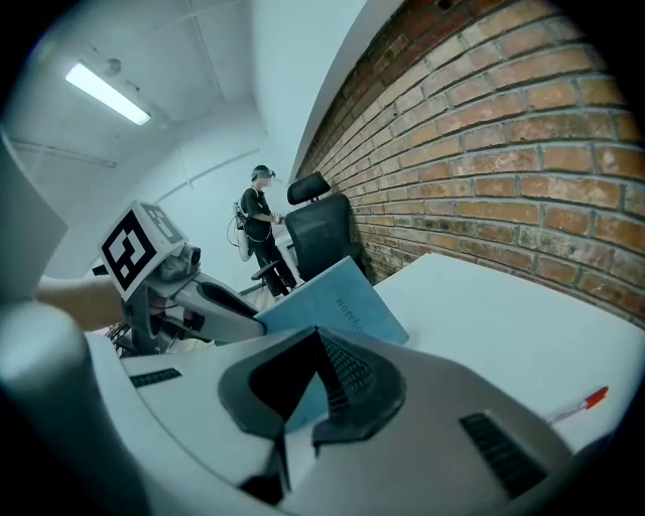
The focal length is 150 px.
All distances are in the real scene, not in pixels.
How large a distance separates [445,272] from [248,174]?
8.647 ft

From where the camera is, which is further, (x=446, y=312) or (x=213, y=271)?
(x=213, y=271)

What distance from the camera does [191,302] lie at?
11.6 cm

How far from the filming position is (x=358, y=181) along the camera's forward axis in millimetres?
791

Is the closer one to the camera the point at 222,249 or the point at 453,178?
the point at 453,178

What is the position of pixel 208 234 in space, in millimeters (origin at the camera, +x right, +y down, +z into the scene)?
(-1798, -312, 2132)

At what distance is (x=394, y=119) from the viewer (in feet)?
1.291

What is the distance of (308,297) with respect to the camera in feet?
0.578

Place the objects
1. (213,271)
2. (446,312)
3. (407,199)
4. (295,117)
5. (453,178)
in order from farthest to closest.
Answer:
1. (213,271)
2. (295,117)
3. (407,199)
4. (453,178)
5. (446,312)

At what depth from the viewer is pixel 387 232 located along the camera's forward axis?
2.421 ft

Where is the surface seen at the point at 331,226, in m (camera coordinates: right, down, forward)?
(0.079, -0.188, 1.029)

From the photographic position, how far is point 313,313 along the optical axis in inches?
6.86

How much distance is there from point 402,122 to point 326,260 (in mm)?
884

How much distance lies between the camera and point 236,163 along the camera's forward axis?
6.619ft

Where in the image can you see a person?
(260, 217)

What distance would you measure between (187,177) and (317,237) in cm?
247.8

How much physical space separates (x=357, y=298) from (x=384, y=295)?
168 millimetres

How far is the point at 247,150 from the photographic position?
201.2cm
